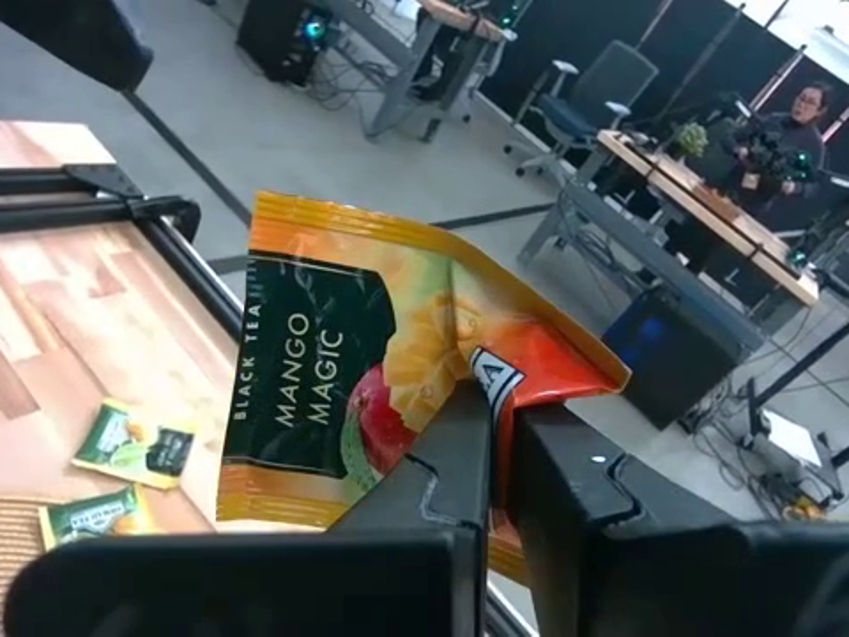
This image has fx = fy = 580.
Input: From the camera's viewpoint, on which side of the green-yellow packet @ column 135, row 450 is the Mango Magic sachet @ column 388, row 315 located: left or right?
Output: right
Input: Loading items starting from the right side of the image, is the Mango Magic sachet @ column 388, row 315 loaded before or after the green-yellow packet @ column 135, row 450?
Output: before
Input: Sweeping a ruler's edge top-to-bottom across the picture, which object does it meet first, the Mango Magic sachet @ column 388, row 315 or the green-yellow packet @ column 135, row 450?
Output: the Mango Magic sachet
